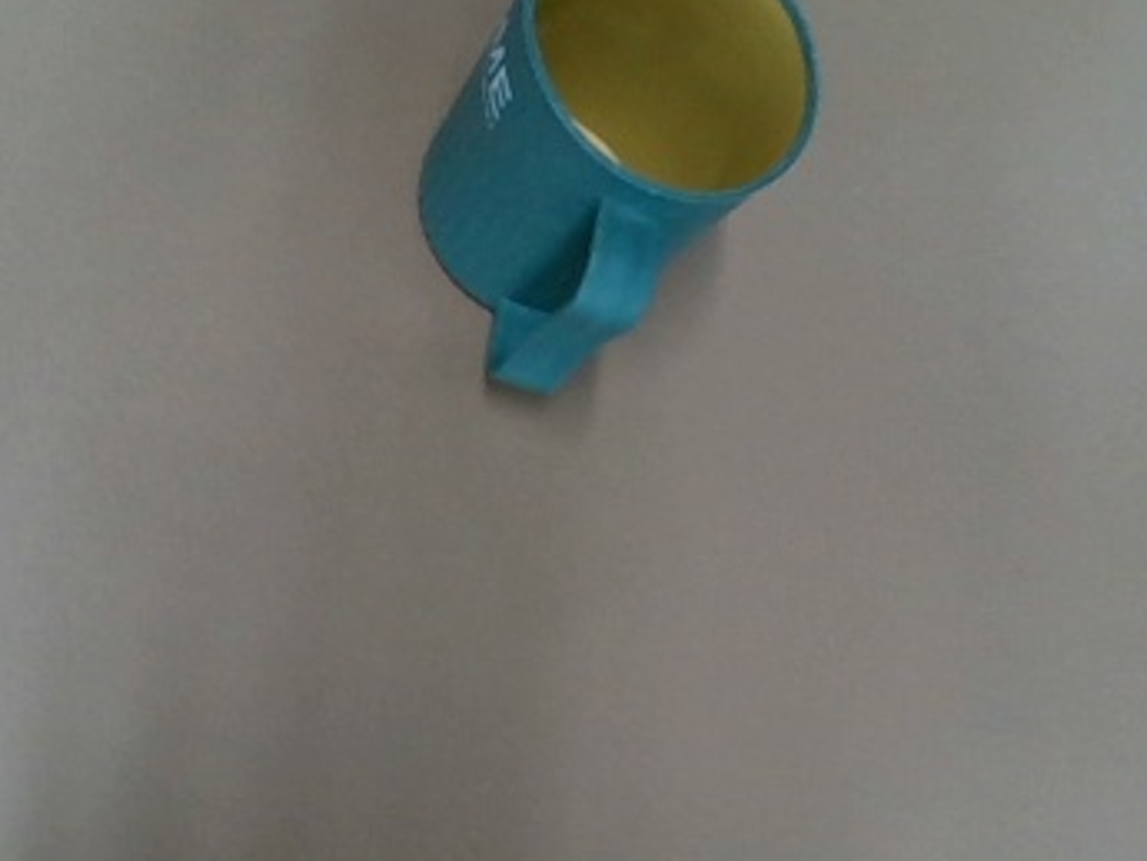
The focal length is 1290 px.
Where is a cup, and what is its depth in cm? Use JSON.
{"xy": [643, 88], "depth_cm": 34.5}
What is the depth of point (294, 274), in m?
0.359
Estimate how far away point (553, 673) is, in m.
0.356
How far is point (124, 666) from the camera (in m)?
0.318
